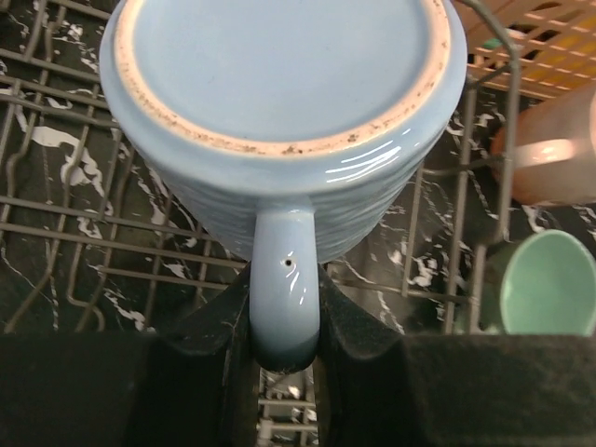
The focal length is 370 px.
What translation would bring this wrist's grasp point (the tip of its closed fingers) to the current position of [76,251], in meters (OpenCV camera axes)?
(-0.126, -0.004, 0.066)

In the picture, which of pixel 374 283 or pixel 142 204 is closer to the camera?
pixel 142 204

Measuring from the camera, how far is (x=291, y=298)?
92 mm

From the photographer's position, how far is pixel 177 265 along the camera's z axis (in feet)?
0.769

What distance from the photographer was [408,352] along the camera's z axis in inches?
1.56

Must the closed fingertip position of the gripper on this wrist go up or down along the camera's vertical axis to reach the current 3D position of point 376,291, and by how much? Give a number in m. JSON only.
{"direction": "down", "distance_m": 0.031}

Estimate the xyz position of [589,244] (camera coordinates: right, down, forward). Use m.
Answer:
(0.288, 0.018, 0.348)

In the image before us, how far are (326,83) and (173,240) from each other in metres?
0.171

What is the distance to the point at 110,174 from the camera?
22.5 cm

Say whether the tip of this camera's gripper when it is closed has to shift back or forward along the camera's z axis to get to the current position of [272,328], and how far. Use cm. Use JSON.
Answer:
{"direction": "back", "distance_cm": 5.7}

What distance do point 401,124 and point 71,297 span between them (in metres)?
0.212

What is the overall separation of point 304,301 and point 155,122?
2.27 inches

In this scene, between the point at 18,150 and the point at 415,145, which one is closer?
the point at 415,145

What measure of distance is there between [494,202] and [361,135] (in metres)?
0.282

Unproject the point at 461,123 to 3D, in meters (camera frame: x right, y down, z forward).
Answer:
(0.148, -0.089, 0.314)

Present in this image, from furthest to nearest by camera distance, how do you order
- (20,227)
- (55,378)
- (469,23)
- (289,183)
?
(469,23), (20,227), (289,183), (55,378)

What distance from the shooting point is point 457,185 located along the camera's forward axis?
0.992ft

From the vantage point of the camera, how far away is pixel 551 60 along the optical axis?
0.285 meters

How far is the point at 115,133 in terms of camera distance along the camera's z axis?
9.01 inches

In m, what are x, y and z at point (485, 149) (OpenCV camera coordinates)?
(0.171, -0.067, 0.319)

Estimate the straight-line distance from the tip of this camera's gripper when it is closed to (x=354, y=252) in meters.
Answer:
0.133

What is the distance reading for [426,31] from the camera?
0.097m

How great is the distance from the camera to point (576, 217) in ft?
1.137

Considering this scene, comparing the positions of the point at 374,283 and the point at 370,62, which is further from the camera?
the point at 374,283

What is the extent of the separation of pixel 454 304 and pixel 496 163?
0.404 feet

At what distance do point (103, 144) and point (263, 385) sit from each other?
0.186m

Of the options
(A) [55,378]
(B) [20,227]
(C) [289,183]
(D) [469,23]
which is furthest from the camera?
(D) [469,23]
